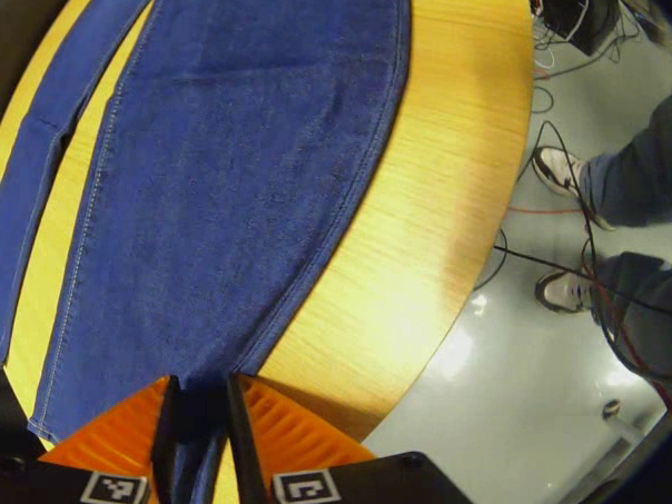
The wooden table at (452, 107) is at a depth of 0.114 m.
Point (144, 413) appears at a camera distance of 0.094 m.
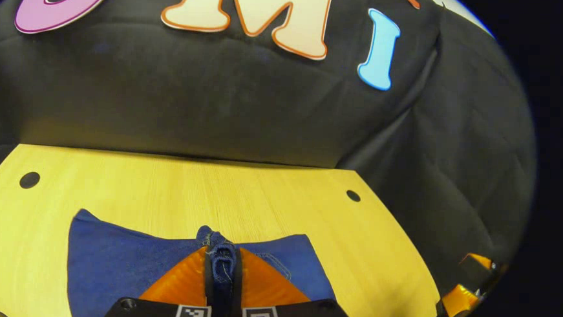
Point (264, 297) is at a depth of 0.079 m.
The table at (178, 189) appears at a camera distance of 0.368 m.
